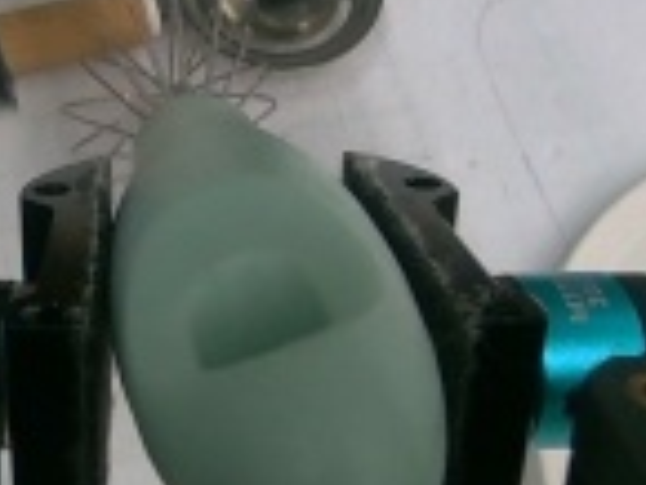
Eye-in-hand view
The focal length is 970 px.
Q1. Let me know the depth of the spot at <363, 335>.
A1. 3.0 inches.

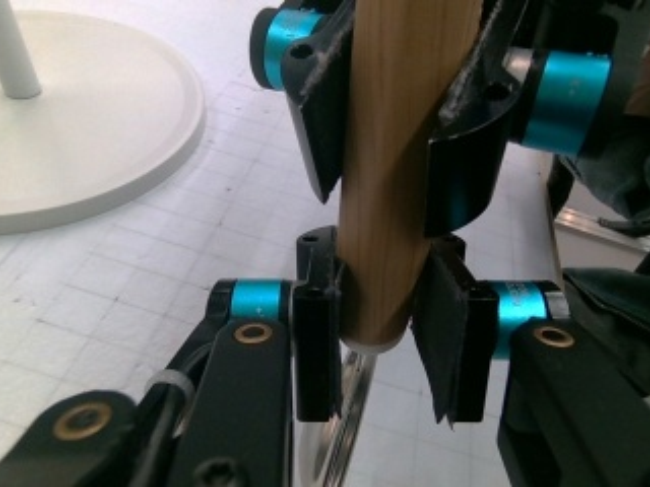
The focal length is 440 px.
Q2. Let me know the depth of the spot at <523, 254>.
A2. 10.4 inches.

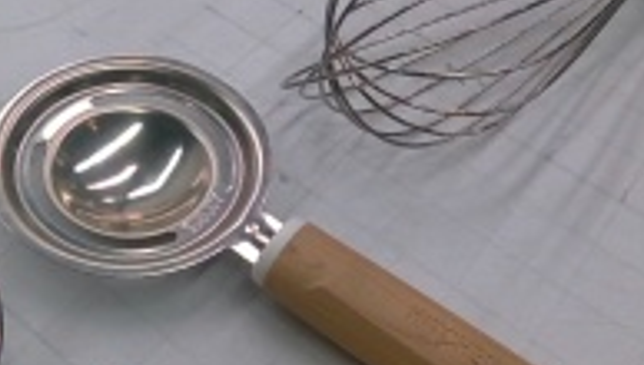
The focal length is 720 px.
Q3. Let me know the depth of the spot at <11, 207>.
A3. 6.7 inches.

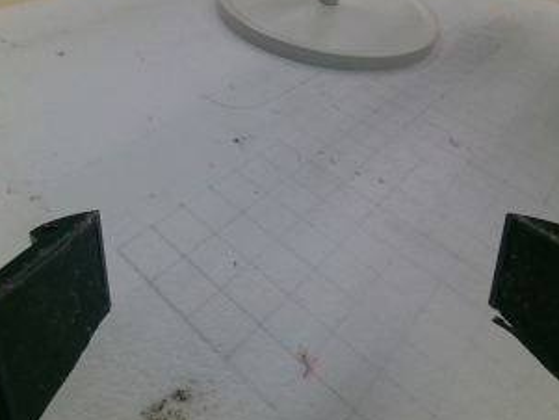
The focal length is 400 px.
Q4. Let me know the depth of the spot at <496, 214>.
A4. 9.2 inches.

